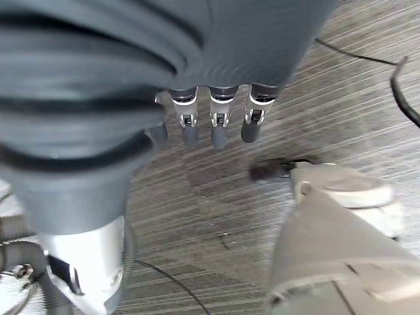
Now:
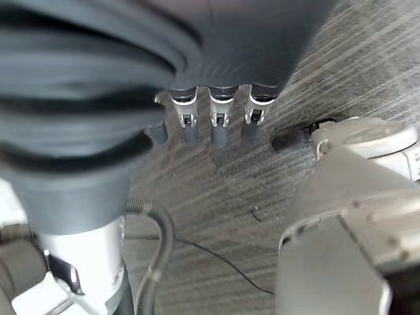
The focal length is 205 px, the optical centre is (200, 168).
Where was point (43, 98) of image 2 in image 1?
on the gripper
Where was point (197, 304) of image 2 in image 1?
out of view
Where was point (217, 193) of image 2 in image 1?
[188, 213]
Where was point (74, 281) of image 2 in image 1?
on the gripper
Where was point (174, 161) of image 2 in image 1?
[148, 173]
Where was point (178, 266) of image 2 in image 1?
[130, 289]
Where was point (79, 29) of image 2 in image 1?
on the gripper
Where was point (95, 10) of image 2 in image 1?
on the gripper
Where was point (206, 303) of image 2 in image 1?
out of view
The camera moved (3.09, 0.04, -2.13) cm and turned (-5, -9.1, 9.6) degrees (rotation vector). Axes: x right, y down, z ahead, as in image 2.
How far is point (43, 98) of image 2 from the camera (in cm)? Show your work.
In image 1: it moves with the camera, so can't triangulate
Depth by eye ~ 4.5 cm
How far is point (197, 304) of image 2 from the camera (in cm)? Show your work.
In image 1: out of view, so can't triangulate
Depth by eye ~ 91.3 cm
